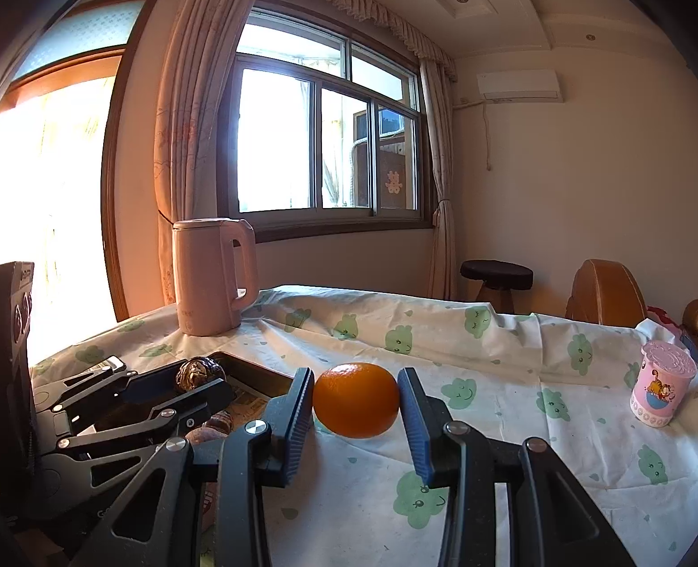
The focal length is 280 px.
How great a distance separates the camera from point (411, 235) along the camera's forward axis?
2.148 m

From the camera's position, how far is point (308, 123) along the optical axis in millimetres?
1452

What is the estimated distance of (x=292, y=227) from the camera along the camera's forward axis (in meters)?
1.416

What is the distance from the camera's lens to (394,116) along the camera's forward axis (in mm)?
1999

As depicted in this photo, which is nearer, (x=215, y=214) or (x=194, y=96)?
(x=194, y=96)

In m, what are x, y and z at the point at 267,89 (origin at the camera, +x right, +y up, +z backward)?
(-0.461, 1.112, -1.224)

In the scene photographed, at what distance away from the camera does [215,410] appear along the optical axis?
129 millimetres

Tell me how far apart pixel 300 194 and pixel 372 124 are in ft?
2.689

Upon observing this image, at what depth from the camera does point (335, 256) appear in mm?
1638

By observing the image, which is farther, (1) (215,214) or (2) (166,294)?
(1) (215,214)

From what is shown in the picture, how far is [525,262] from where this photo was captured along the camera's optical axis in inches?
80.19

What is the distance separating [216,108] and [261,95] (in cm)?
42.2

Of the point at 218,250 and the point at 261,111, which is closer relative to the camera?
the point at 218,250

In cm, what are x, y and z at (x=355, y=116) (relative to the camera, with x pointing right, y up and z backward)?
(4.3, 121.2, -171.8)

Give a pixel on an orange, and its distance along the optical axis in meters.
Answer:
[355, 400], 0.102 meters

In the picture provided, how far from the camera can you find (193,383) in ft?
0.441

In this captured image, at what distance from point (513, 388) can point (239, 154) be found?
142.1 centimetres

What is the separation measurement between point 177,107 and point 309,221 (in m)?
0.966
